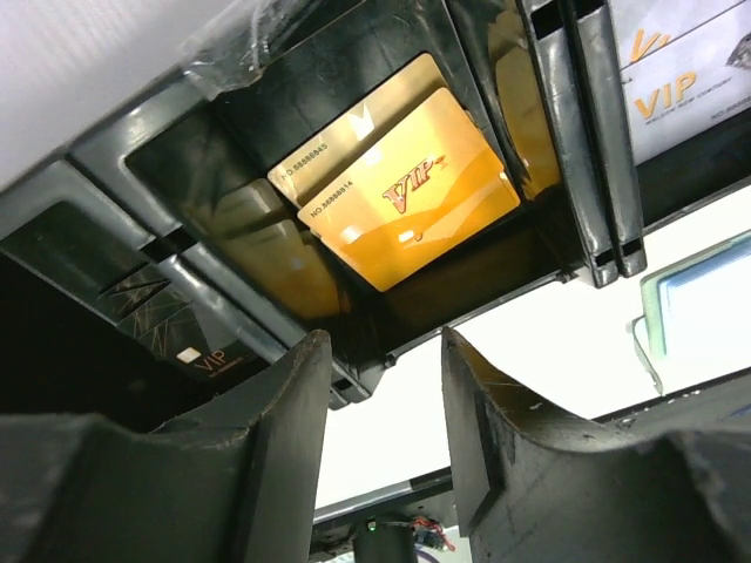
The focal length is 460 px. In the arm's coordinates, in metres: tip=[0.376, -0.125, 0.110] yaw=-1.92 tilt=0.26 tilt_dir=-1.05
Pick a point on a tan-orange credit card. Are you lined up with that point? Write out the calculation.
Tan-orange credit card: at (431, 184)
Going straight down, the gripper lands at: (355, 211)
Error right in the picture ≈ 0.037 m
Error up in the picture ≈ 0.010 m
Picture right, in the arm's axes = (cos(yaw), sin(yaw)) = (cos(-1.92), sin(-1.92)) = (-0.342, -0.940)
Picture up, in the arm's axes = (-sin(yaw), cos(yaw)) = (0.940, -0.342)
Move = error right × picture right + error up × picture up = 0.037 × (-0.342, -0.940) + 0.010 × (0.940, -0.342) = (-0.003, -0.038) m
Goal = tip + move = (0.376, -0.125) + (-0.003, -0.038) = (0.373, -0.163) m
Length of the move = √((-0.003)² + (-0.038)²) = 0.038 m
Lined up (within 0.02 m)? 0.038 ≥ 0.02, so no
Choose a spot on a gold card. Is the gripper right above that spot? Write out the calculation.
Gold card: at (311, 167)
Going straight down, the gripper lands at: (355, 211)
Error right in the picture ≈ -0.018 m
Error up in the picture ≈ 0.022 m
Picture right, in the arm's axes = (cos(yaw), sin(yaw)) = (cos(-1.92), sin(-1.92)) = (-0.342, -0.940)
Picture up, in the arm's axes = (-sin(yaw), cos(yaw)) = (0.940, -0.342)
Move = error right × picture right + error up × picture up = -0.018 × (-0.342, -0.940) + 0.022 × (0.940, -0.342) = (0.027, 0.009) m
Goal = tip + move = (0.376, -0.125) + (0.027, 0.009) = (0.403, -0.116) m
Length of the move = √(0.027² + 0.009²) = 0.028 m
Lined up (within 0.02 m)? 0.028 ≥ 0.02, so no
